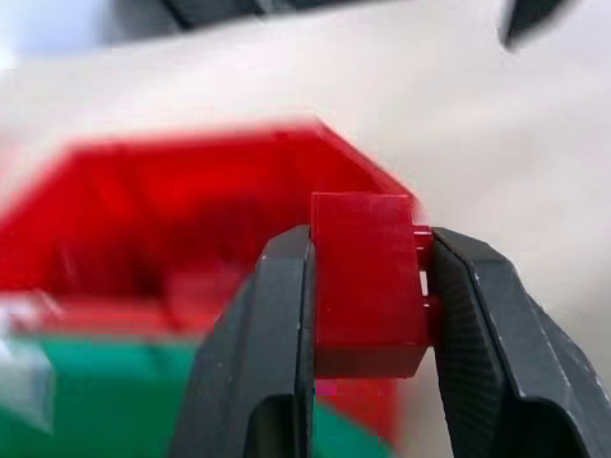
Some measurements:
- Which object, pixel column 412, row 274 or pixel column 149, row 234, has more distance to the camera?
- pixel column 149, row 234
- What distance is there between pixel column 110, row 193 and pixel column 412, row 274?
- 219 mm
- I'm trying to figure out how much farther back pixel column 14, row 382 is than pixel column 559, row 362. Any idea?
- 98 mm
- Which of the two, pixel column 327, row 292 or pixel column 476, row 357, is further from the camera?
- pixel column 327, row 292
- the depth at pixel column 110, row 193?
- 269 mm
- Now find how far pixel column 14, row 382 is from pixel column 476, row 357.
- 146 mm
